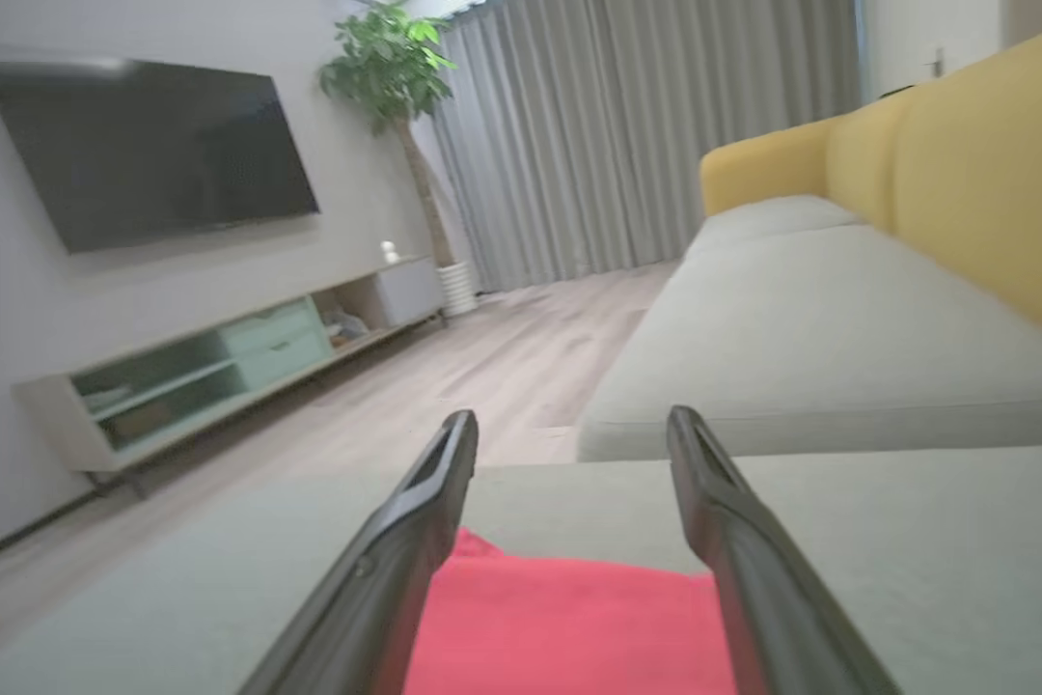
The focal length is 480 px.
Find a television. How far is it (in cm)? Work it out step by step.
Position in the image: (151, 146)
Opposite edges: (135, 60), (164, 238)
Size in pixels = sqrt((164 - 135)**2 + (238 - 60)**2) = 180 px
True size ~ 72.2 cm
Depth = focal length * true size / size in pixels = 480 * 72.2 / 180 = 192.5 cm
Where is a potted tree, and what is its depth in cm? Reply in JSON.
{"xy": [387, 67], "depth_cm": 269.2}
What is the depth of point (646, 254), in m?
3.418
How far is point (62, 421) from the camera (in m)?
1.486
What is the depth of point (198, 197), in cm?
196.7
